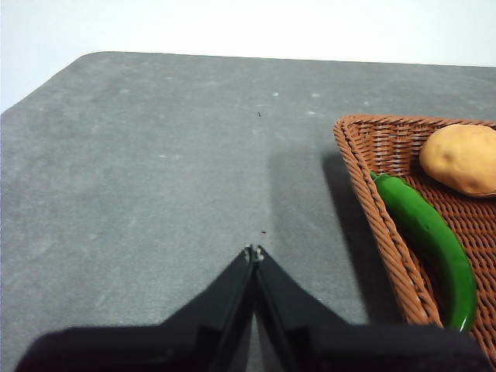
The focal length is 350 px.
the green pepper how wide 1.2 in
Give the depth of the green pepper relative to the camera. 10.0 in
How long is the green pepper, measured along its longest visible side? 5.0 in
